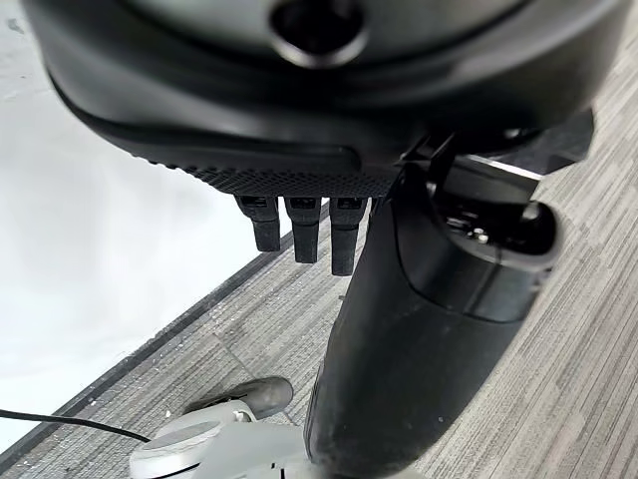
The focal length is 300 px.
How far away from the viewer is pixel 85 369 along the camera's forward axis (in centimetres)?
48.7

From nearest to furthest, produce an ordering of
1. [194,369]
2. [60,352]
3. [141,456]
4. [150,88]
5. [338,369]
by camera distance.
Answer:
[150,88] < [338,369] < [141,456] < [60,352] < [194,369]

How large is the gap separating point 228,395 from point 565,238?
100.5 cm

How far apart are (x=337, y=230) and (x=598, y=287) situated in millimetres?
1101

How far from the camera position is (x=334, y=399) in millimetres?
94

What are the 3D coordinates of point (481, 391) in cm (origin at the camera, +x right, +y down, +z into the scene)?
(34.2, 32.2, 70.2)

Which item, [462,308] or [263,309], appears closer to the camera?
[462,308]

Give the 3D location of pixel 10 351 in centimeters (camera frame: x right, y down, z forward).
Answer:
(-41.2, 12.7, 38.0)

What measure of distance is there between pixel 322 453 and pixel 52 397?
0.590 meters

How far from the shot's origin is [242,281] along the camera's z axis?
2.002 ft

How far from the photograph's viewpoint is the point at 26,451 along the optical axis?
0.475 metres

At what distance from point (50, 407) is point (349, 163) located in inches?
26.53

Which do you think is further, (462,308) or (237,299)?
(237,299)

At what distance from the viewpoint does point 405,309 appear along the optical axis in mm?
64

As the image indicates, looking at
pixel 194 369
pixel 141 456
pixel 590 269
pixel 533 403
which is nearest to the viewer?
pixel 141 456

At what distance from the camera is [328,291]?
0.652 metres

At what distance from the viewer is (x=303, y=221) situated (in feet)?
0.475

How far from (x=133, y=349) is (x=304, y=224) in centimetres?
54.5

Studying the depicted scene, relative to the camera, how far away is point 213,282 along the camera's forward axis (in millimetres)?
575

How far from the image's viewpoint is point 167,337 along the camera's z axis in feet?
1.821

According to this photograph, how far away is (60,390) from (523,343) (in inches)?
37.82

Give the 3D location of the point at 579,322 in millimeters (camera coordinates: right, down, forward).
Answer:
(688, 198, 851)
